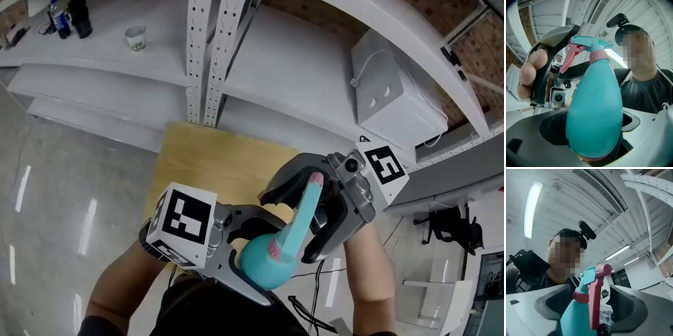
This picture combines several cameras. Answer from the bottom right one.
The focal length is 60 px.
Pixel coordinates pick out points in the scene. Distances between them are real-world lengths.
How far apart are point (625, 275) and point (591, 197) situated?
21.190 ft

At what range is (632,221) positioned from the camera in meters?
1.797

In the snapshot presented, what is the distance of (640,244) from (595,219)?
336.6 centimetres

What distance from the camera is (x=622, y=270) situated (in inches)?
225.52

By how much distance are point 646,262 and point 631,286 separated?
2527 mm

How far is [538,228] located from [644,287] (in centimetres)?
762.3

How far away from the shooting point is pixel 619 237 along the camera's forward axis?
2372 millimetres

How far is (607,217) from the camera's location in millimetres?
1605

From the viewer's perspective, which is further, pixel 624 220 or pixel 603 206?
pixel 624 220

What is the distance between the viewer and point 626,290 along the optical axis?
73 mm

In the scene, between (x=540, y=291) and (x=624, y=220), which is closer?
(x=540, y=291)

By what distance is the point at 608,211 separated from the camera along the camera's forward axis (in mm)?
1457

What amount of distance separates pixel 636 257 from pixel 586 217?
4649 mm

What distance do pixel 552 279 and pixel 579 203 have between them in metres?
1.529

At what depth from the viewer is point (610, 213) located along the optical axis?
4.954ft

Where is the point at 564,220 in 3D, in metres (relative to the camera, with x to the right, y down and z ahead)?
(-0.630, -0.816, 1.438)

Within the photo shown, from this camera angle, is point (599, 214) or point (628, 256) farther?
point (628, 256)

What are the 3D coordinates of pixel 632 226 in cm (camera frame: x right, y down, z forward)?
(157.7, -96.3, 197.0)

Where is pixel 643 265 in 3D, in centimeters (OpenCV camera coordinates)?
(479.4, 116.3, 457.5)

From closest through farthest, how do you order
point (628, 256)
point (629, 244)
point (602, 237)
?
point (602, 237)
point (629, 244)
point (628, 256)

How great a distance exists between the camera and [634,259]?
419.3cm

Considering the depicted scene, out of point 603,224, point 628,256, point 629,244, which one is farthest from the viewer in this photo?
point 628,256

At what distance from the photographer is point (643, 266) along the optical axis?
177.69 inches
